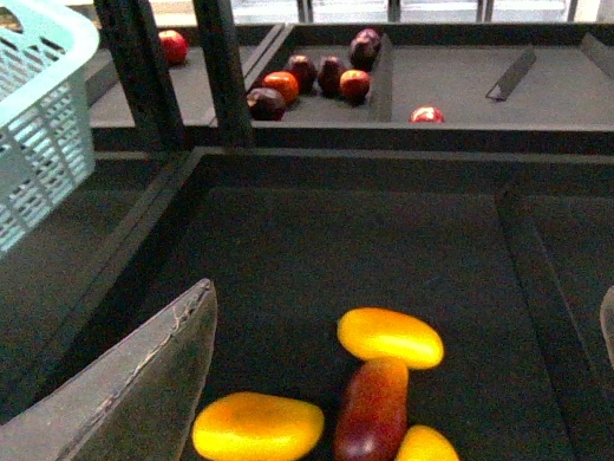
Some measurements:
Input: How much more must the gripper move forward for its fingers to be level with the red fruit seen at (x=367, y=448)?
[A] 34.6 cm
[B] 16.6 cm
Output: [B] 16.6 cm
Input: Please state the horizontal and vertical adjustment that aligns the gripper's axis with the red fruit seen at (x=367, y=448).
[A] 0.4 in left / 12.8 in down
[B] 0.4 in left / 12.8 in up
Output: [A] 0.4 in left / 12.8 in down
